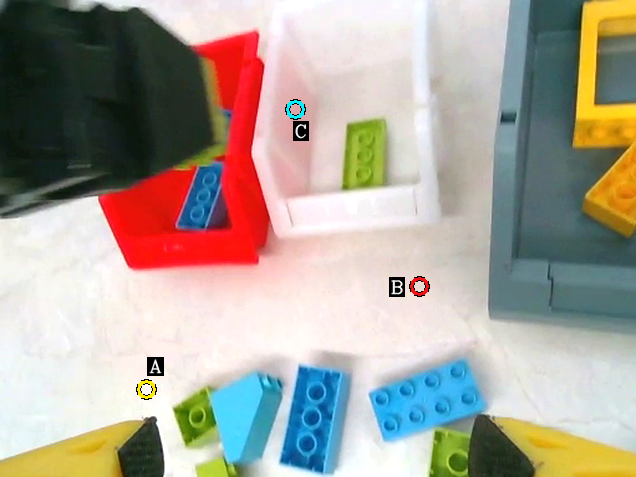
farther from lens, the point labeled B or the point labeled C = point labeled C
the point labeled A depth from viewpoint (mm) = 381
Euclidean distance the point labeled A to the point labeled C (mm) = 253
